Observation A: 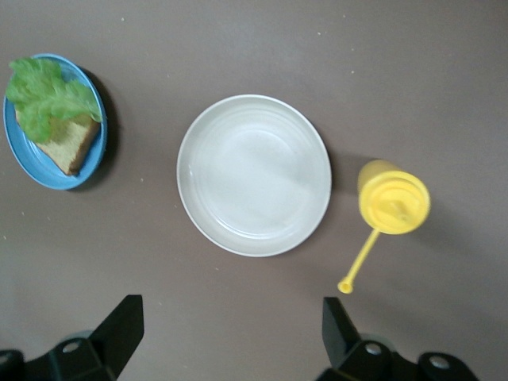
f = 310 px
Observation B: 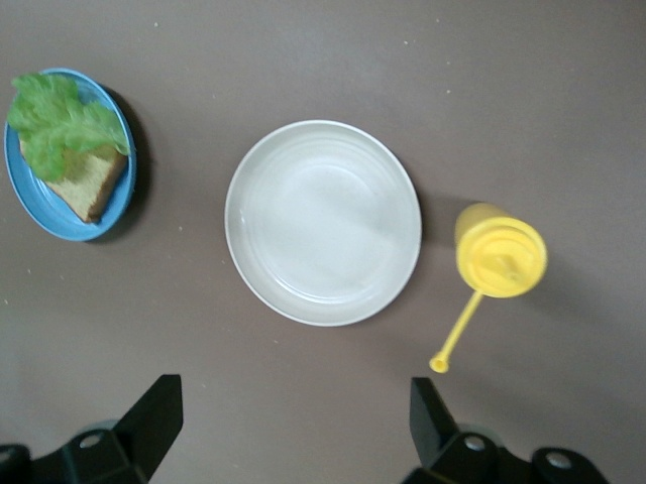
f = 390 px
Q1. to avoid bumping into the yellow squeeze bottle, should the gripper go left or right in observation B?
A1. left

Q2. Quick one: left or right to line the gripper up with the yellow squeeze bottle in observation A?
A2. right

